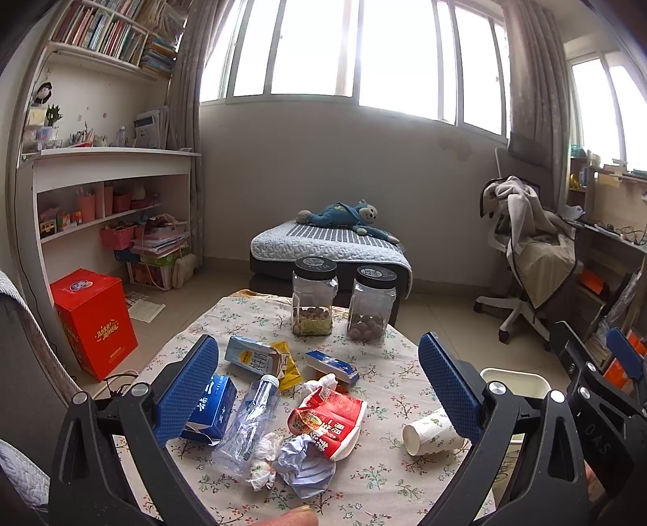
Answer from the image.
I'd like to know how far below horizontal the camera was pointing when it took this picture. 19 deg
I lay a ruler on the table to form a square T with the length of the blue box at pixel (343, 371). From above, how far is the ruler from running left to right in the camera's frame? 60 deg
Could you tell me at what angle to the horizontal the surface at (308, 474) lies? 22 deg
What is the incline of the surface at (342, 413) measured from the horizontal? 7 deg
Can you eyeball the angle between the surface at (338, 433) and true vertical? 58 deg
